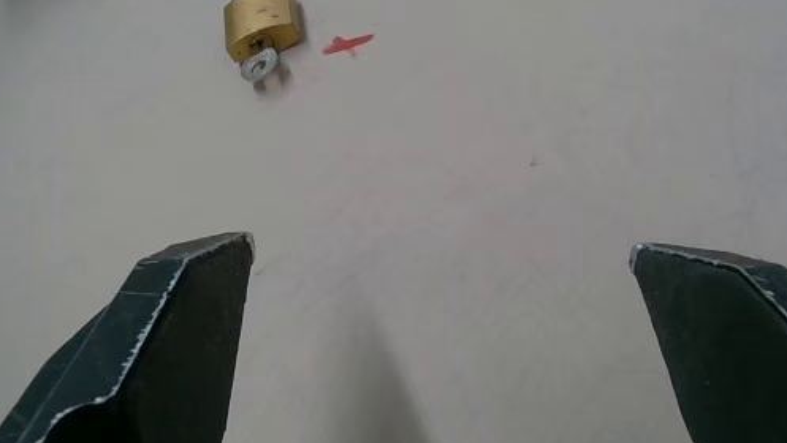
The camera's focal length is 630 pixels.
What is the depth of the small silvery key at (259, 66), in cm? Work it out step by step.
Real size ≈ 1.4 cm
Edge pixels: (244, 77), (279, 54)
Apparent size = √((279 − 244)² + (77 − 54)²) = 42 px
Depth = focal length × real size ÷ apparent size = 630 × 1.4 ÷ 42 = 21.0 cm
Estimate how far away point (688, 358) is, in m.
0.088
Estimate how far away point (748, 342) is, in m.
0.073
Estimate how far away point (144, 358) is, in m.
0.062
